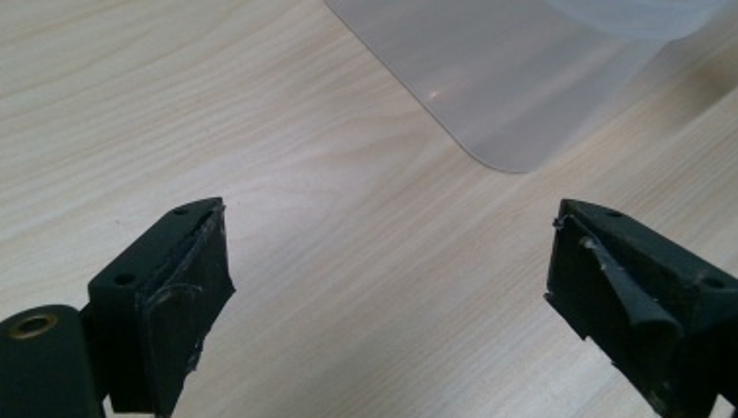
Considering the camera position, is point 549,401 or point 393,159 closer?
point 549,401

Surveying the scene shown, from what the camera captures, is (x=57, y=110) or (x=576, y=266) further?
(x=57, y=110)

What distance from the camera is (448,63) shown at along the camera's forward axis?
0.797ft

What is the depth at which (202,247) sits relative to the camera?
0.270ft

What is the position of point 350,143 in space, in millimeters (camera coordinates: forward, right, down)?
(209, -9, -32)

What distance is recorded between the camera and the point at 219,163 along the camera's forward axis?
0.641ft

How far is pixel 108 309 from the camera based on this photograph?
2.51 inches

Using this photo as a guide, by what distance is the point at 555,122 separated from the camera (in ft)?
0.762

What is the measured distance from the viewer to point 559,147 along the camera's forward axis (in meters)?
0.225

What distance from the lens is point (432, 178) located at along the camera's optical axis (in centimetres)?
20.7

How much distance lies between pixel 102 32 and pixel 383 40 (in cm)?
15.5

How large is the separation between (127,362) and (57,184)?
156 millimetres

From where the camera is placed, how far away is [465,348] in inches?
6.80

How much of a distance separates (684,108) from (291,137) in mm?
226

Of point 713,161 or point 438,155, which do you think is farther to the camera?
point 713,161

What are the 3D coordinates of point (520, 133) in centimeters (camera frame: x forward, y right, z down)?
(22.6, 8.0, -4.0)

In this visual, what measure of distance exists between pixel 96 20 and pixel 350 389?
0.233 meters

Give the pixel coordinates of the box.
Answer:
(514, 55)
